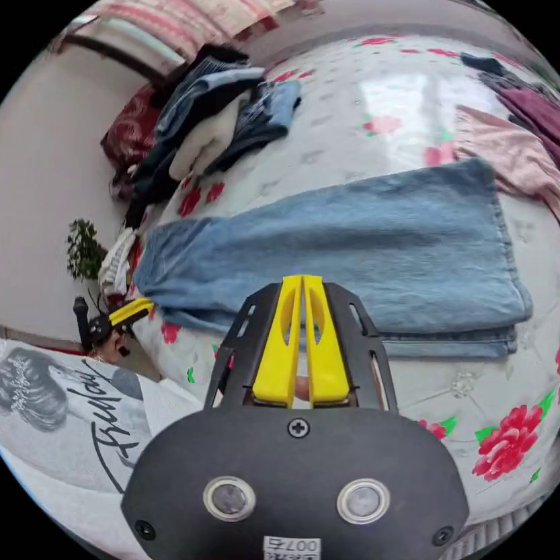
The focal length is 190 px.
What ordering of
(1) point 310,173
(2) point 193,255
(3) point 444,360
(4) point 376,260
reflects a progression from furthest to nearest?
1. (2) point 193,255
2. (1) point 310,173
3. (4) point 376,260
4. (3) point 444,360

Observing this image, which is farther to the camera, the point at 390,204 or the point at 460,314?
the point at 390,204

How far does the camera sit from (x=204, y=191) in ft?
2.068

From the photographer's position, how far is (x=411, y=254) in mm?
233

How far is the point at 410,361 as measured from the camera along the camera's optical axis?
19.9 cm

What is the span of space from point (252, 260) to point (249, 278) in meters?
0.038

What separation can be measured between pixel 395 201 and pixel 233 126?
533mm

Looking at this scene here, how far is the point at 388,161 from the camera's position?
0.280m

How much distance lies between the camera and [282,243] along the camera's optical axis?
351mm

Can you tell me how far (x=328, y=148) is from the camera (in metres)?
0.363

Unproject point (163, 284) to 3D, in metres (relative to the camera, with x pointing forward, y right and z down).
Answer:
(0.564, -0.386, 0.012)

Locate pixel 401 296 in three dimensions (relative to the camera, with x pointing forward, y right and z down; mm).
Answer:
(228, 167, 23)

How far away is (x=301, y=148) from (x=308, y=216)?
22.5 centimetres

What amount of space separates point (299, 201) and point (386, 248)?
0.647 feet

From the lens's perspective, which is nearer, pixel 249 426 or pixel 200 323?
pixel 249 426

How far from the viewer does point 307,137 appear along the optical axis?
1.350 feet

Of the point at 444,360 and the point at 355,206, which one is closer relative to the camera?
the point at 444,360

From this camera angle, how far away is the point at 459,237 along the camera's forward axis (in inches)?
7.65

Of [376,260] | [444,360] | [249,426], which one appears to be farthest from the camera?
[376,260]

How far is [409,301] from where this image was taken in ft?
0.723

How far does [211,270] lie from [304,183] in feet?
0.963

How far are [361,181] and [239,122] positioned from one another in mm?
458

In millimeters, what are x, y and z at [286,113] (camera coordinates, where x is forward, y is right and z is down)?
(441, 9, -499)
